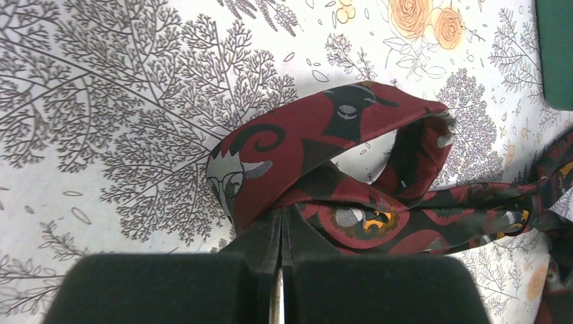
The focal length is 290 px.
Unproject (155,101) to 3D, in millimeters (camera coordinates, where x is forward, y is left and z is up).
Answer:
(122, 56, 27)

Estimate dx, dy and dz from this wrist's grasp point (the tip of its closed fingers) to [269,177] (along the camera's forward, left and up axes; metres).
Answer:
(-0.033, 0.005, 0.014)

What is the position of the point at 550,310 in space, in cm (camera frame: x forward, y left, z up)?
(35.7, -32.5, -18.0)

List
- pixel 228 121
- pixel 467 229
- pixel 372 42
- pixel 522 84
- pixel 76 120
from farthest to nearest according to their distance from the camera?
pixel 522 84 > pixel 467 229 > pixel 372 42 > pixel 228 121 > pixel 76 120

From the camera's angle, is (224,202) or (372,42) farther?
(372,42)

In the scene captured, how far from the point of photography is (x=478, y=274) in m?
0.275

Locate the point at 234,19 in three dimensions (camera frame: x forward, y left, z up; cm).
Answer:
(13.1, 2.4, 6.6)

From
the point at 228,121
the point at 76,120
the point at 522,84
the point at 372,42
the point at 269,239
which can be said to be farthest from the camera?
the point at 522,84

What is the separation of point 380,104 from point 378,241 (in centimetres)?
8.9

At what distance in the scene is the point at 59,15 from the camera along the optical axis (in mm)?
103

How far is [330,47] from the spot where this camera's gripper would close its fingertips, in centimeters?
8.7

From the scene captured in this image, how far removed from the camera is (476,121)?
0.758 ft

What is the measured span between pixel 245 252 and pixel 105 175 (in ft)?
0.249

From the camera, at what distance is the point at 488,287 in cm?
28.9

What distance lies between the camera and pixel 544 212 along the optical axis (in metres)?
0.269

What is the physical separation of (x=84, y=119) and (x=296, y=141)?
8.3 centimetres

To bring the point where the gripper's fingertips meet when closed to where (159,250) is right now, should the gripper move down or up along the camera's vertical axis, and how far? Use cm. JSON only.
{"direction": "down", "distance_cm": 2.0}

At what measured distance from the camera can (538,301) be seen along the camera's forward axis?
35.3 cm

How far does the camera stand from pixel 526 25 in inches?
9.54

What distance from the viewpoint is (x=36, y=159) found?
10.6 cm

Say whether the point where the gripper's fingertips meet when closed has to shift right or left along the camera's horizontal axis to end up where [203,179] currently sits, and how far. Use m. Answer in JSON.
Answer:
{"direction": "left", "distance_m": 0.038}

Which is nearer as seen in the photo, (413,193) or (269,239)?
(269,239)

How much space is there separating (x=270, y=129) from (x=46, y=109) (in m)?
0.084

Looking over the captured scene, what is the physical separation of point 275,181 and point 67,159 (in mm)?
81

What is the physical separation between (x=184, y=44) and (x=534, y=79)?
30.6 cm

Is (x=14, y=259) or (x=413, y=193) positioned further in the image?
(x=413, y=193)

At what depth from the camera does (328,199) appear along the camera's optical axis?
13.3cm
